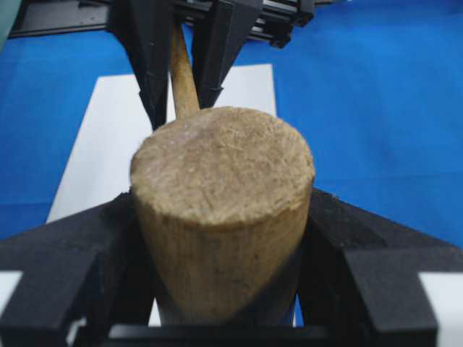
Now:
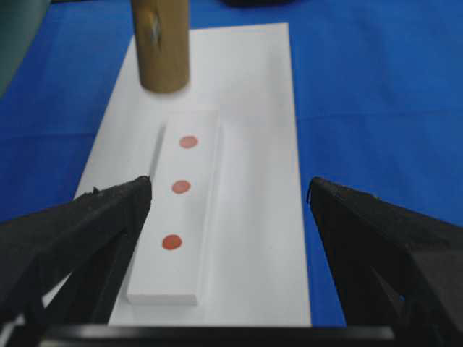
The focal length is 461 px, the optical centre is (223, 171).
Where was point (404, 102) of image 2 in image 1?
[410, 163]
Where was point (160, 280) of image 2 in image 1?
out of view
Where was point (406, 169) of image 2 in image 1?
hidden
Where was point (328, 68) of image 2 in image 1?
[320, 119]
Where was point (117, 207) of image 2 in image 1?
on the gripper
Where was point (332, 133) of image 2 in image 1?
hidden
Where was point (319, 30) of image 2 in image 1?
[308, 71]
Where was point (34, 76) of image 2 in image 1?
out of view
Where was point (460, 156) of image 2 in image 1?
out of view
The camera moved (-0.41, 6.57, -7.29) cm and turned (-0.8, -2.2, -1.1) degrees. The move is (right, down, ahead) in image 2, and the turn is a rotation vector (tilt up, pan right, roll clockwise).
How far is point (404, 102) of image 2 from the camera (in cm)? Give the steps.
Same point in image 1: (410, 163)
Lens distortion: small
Corrected for the turn = (410, 163) rotated by (0.8, 2.2, 1.1) degrees = (431, 160)
Shift in y = 160 − 102 = 58 px
Pixels from centre = 160 − 171 = -11 px
Depth = (focal length × move down − pixels from centre × move ahead) / shift = (461 × 6.57 − (-11) × (-7.29)) / 58 = (3028.77 − 80.19) / 58 = 2948.58 / 58 = 50.8 cm
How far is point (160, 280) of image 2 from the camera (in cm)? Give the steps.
Same point in image 1: out of view, so can't triangulate
Depth ≈ 35.3 cm
